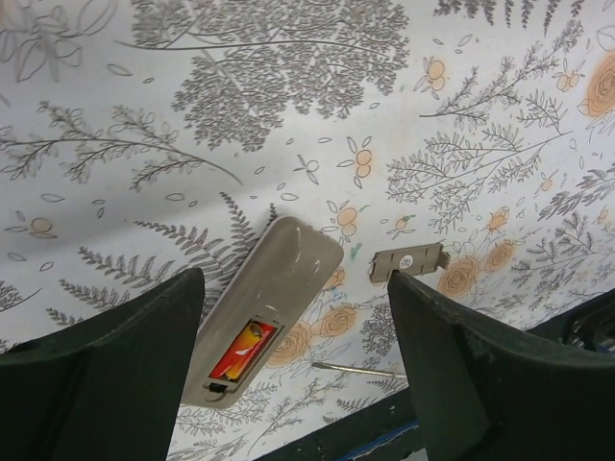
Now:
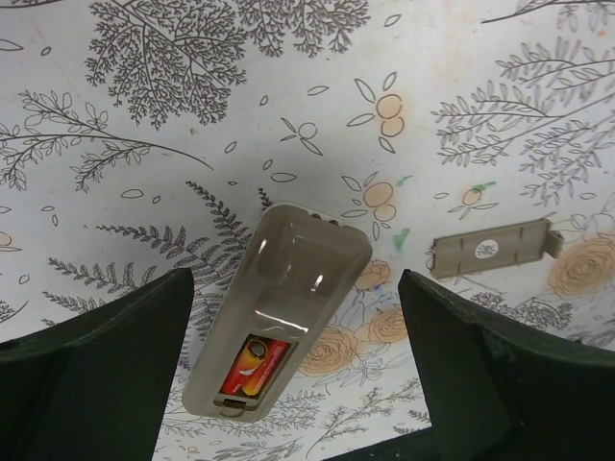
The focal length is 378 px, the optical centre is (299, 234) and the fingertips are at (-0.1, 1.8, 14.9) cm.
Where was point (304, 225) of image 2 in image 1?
[307, 232]
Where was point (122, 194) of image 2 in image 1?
[167, 196]
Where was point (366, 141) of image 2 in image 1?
[346, 178]
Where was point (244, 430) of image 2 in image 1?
[201, 428]
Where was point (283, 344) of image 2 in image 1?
[271, 328]
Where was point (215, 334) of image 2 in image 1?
[215, 322]
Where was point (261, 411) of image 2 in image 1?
[235, 397]
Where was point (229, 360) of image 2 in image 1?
[226, 344]
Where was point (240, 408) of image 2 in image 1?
[221, 392]
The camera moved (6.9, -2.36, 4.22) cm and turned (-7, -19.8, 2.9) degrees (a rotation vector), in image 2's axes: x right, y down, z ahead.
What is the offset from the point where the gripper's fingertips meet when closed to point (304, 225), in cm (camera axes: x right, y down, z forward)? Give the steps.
In image 1: (307, 232)
Lens distortion: small
Without the rotation = (307, 232) rotated by (7, 19.8, -2.9) degrees = (444, 179)
Disparity in x = 444 - 304 = 140 px
Pixels from centre = 444 - 299 = 145 px
Depth = (focal length · move right - pixels from centre · move ahead) / disparity = (378 · 6.9 - 145 · 4.22) / 140 = (2608.2 - 611.9) / 140 = 1996.3 / 140 = 14.3 cm
Right of the camera = (x - centre x) · depth / focal length = (304 - 299) · 14.3 / 378 = 0.2 cm
Down from the camera = (y - centre y) · depth / focal length = (225 - 234) · 14.3 / 378 = -0.3 cm
From the fingertips = (right, down, depth) - fingertips = (0.2, -0.3, 14.3) - (-0.1, 1.8, 14.9) = (0.3, -2.1, -0.6) cm
Between the fingers? no
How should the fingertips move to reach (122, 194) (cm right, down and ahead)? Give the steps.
In image 1: (167, 196)
Lens distortion: small
Without the rotation = (167, 196) rotated by (7, 19.8, -2.9) degrees = (299, 155)
Disparity in x = 299 - 122 = 177 px
Pixels from centre = 299 - 299 = 0 px
Depth = (focal length · move right - pixels from centre · move ahead) / disparity = (378 · 6.9 - 0 · 4.22) / 177 = (2608.2 - 0) / 177 = 2608.2 / 177 = 14.7 cm
Right of the camera = (x - centre x) · depth / focal length = (122 - 299) · 14.7 / 378 = -6.9 cm
Down from the camera = (y - centre y) · depth / focal length = (194 - 234) · 14.7 / 378 = -1.6 cm
From the fingertips = (right, down, depth) - fingertips = (-6.9, -1.6, 14.7) - (-0.1, 1.8, 14.9) = (-6.8, -3.4, -0.2) cm
Between the fingers? no
